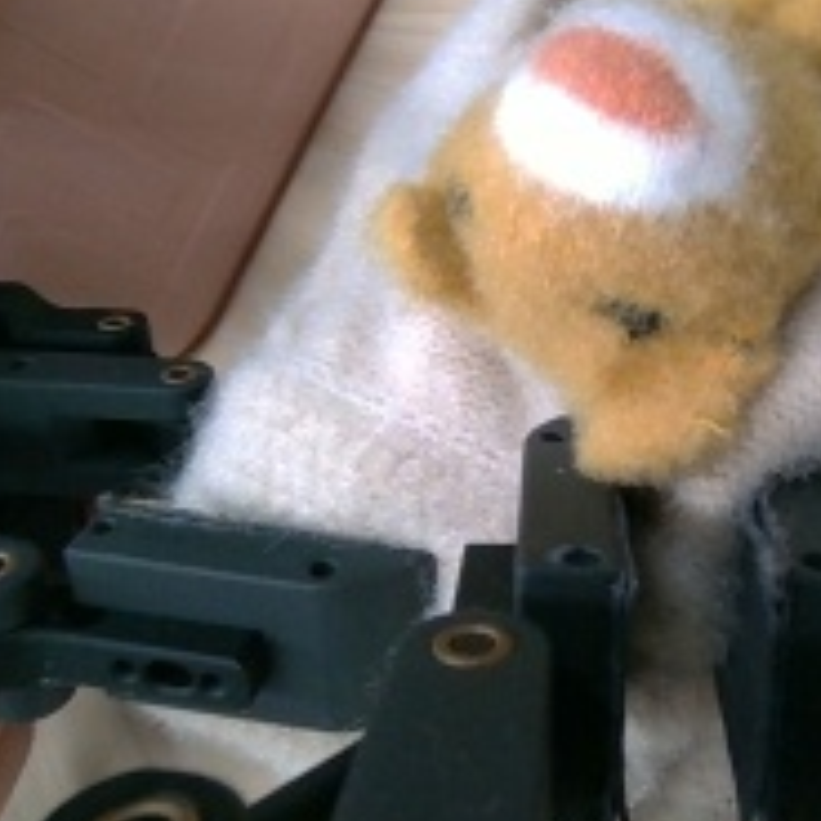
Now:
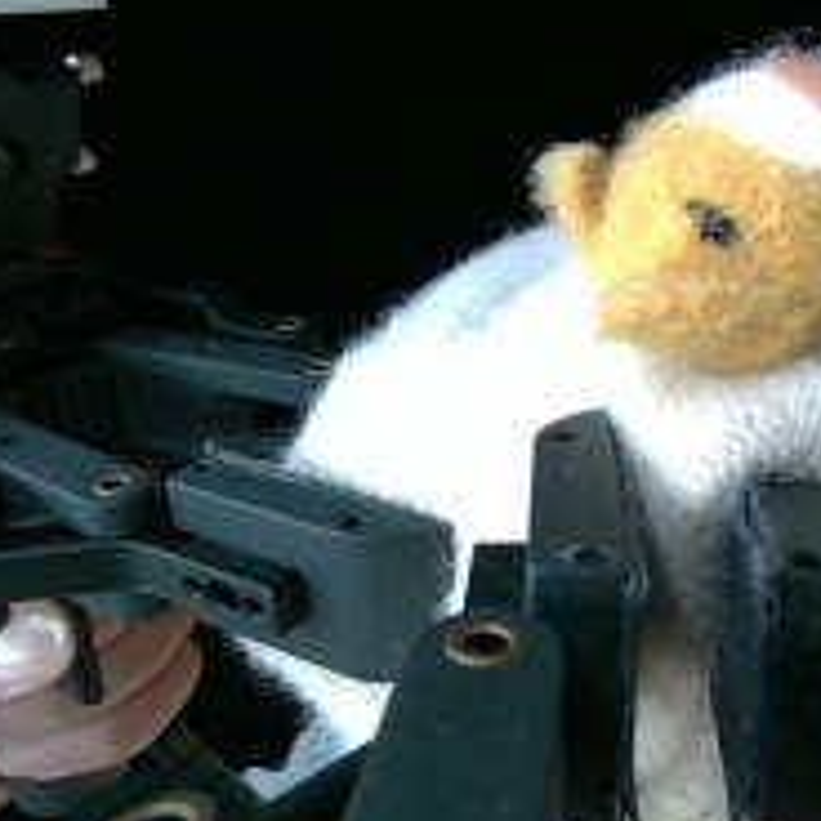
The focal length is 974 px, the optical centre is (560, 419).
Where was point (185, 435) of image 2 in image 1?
moved
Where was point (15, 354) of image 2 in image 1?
moved
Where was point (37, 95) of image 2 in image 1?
moved
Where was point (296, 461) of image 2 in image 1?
moved
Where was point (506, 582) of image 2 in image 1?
on the gripper
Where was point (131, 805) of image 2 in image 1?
on the gripper
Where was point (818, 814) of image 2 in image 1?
on the gripper
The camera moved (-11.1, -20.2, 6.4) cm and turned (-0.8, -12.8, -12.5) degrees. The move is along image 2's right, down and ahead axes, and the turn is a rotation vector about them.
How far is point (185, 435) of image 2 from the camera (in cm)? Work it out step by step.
Same point in image 1: it moved, so can't triangulate
Depth by eye: about 18.0 cm
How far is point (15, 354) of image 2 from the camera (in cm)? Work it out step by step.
Same point in image 1: it moved, so can't triangulate
Depth by eye: about 16.6 cm
